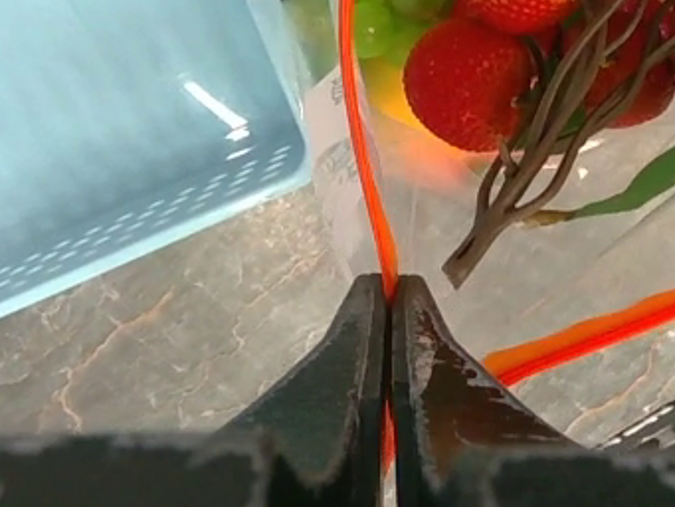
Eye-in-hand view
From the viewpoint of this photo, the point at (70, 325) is 37.6 cm away.
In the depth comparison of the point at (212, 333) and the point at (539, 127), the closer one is the point at (539, 127).
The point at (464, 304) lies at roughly 36.5 cm from the camera.
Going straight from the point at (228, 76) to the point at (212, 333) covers 12.1 cm.
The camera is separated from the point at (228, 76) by 33.8 cm.
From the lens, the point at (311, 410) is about 8.4 cm away.
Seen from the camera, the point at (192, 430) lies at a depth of 38.9 cm.
